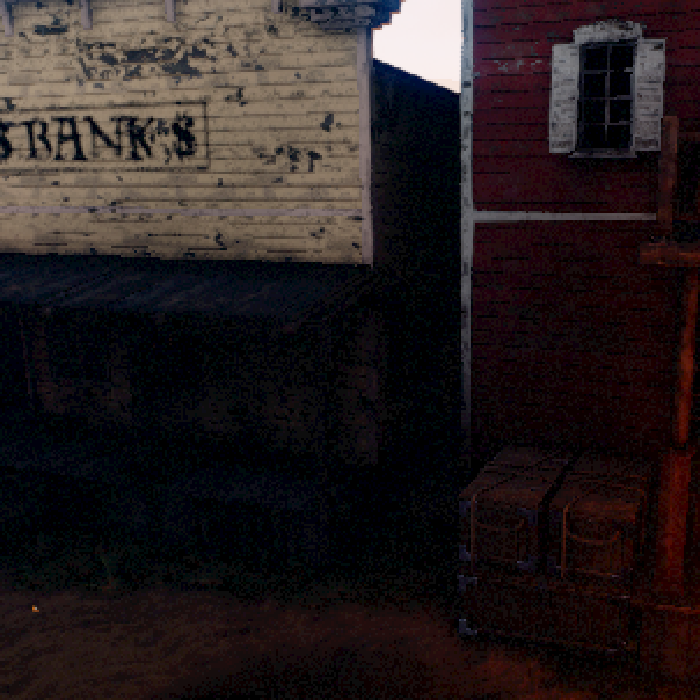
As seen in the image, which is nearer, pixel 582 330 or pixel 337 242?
pixel 582 330

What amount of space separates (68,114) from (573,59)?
8.71 metres

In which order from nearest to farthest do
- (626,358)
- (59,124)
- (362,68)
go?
1. (626,358)
2. (362,68)
3. (59,124)

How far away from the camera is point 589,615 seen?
8.14m

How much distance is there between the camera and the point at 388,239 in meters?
12.0

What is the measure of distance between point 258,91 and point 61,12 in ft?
13.0

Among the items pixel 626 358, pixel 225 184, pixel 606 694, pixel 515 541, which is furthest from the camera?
pixel 225 184

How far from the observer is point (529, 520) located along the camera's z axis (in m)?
8.30

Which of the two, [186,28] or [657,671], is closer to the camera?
[657,671]

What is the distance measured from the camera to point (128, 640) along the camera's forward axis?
9444 mm

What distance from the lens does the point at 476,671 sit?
8.17 meters

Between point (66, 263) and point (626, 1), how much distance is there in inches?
391

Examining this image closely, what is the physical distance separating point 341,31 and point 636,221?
16.7 ft

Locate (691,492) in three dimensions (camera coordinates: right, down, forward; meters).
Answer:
(4.38, 1.83, 8.79)

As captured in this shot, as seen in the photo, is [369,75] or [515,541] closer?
[515,541]

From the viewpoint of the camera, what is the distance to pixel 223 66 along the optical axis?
12.2m

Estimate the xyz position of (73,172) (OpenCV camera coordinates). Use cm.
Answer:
(-460, -302, 1401)

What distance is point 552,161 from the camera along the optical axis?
1004cm

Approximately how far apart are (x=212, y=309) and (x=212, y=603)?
390cm

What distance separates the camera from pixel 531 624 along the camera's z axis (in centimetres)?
845

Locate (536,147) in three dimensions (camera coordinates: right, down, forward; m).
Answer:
(2.65, -2.80, 10.11)

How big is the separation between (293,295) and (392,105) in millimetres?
3501

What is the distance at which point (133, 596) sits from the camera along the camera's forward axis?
34.6 ft
